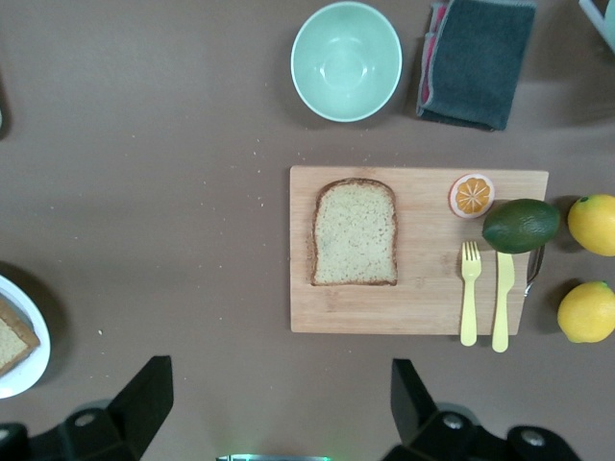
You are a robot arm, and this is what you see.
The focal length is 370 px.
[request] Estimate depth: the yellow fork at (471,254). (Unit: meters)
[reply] 0.494 m
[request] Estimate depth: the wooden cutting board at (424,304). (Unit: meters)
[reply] 0.525 m
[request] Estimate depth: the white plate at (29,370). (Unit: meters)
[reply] 0.546 m
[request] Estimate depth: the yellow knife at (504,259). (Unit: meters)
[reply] 0.500 m
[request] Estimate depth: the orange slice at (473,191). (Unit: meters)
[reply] 0.473 m
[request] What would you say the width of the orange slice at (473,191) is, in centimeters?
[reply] 5.7 cm
